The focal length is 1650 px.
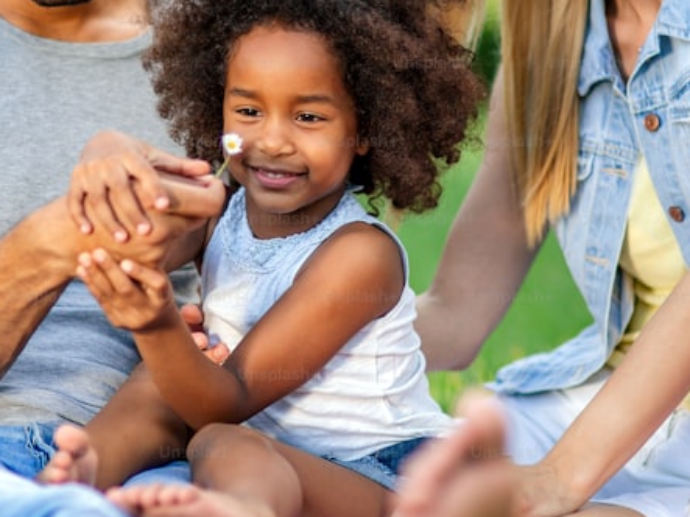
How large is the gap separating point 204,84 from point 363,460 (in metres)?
0.81

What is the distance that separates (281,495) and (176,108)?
3.09 feet

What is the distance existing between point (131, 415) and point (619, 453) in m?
0.89

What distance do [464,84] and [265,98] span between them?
0.46 m

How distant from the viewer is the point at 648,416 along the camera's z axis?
303cm

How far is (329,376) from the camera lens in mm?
3108

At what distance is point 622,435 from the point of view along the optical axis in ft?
9.91

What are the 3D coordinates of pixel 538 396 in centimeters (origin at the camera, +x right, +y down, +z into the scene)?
(44, 32, 382)

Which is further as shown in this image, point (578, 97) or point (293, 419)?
point (578, 97)

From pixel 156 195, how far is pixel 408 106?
32.6 inches

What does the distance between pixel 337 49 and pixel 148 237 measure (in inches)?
30.2

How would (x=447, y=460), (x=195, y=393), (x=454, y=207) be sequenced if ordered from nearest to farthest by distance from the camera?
(x=447, y=460), (x=195, y=393), (x=454, y=207)

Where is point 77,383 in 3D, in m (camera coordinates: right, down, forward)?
(-0.51, 0.24, 3.14)

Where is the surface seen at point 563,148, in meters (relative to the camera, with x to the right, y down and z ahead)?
(0.49, -0.25, 3.70)

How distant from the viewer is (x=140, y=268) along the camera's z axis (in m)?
2.62

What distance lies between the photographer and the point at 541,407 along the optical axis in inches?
149

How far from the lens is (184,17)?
3.27 m

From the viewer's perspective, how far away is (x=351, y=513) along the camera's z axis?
2.95m

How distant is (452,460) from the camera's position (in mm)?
2073

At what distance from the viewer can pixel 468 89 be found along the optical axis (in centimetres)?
335

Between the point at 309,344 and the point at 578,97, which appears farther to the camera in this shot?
the point at 578,97

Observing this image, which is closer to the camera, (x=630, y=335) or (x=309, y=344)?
(x=309, y=344)

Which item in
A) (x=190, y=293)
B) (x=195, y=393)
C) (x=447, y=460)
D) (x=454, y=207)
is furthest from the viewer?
(x=454, y=207)
